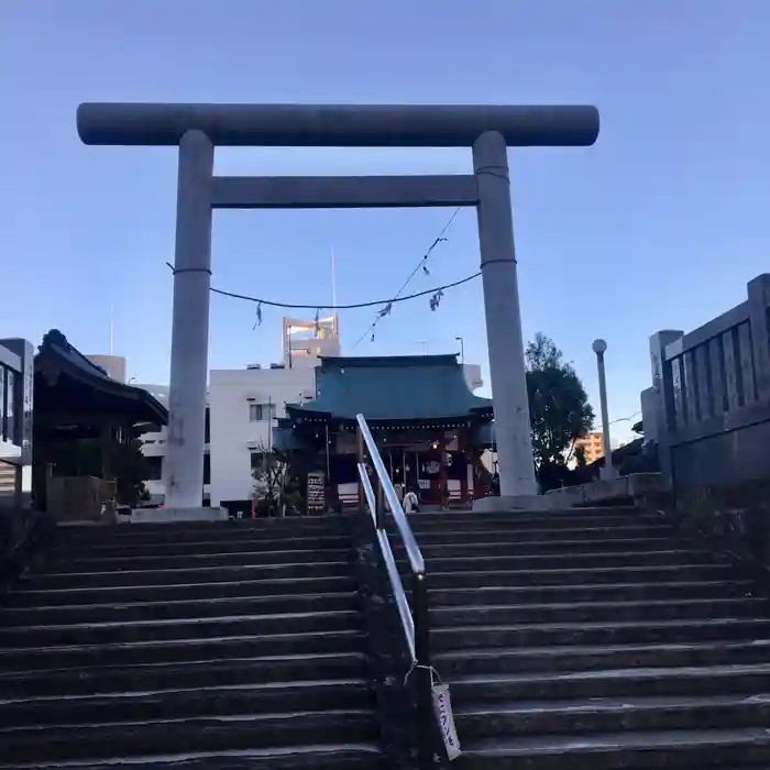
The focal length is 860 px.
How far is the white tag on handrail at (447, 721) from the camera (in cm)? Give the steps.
Edges: (438, 682), (453, 760)
True span: about 37.1 cm
Span in pixels = sqrt((453 - 438)^2 + (760 - 682)^2) = 79 px
Depth = focal length * true span / span in pixels = 860 * 37.1 / 79 = 403.9 cm
